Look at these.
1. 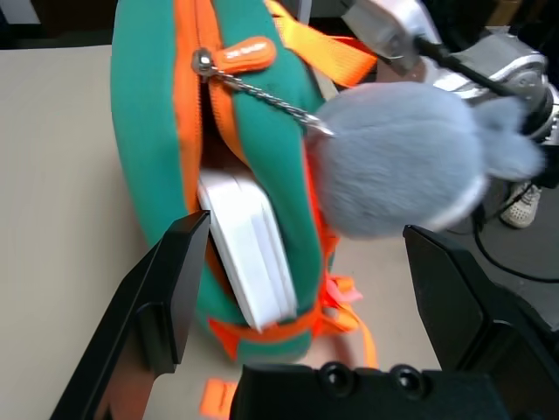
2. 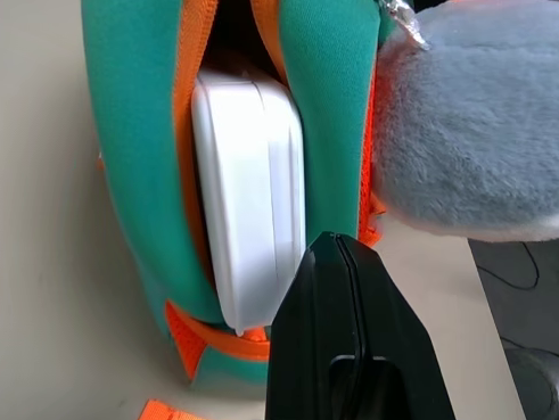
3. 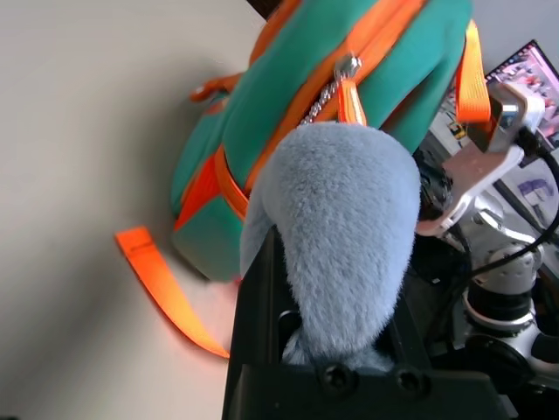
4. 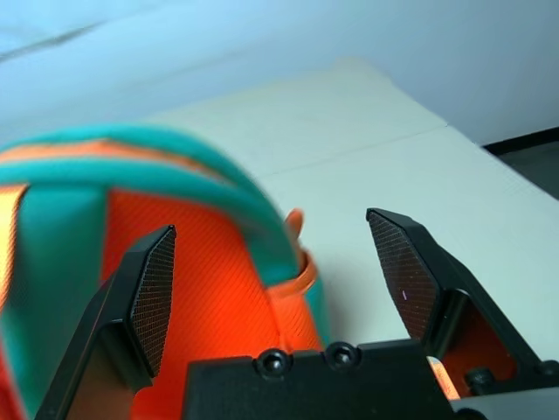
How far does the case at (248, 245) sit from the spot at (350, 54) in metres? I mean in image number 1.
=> 0.110
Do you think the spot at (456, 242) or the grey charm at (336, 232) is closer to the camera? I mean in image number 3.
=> grey charm at (336, 232)
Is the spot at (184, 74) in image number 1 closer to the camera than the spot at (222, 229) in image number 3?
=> yes
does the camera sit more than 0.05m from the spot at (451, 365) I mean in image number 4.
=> yes
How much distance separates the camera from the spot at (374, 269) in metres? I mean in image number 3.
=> 0.084
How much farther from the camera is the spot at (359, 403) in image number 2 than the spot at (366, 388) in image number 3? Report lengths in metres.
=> 0.021
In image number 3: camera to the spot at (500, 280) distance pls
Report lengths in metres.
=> 0.334
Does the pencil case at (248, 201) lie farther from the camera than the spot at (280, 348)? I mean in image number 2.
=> yes
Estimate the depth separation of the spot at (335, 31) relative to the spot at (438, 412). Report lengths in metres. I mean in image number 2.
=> 0.045
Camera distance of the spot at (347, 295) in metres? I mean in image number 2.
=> 0.095
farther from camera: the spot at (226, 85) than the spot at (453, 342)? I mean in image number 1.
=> yes
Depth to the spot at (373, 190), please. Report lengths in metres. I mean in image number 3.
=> 0.091
